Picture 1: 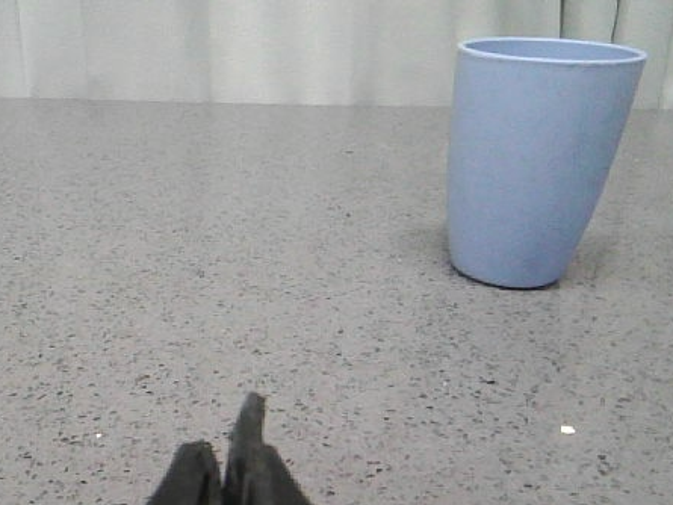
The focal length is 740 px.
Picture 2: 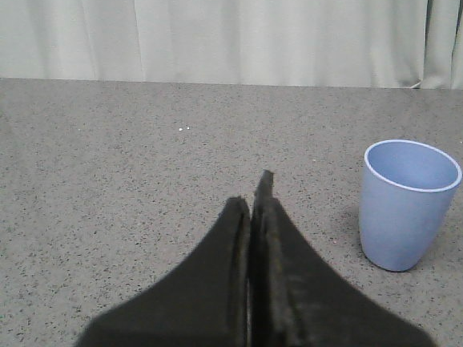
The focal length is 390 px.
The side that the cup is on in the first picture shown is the right.
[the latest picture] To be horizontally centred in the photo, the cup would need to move left.
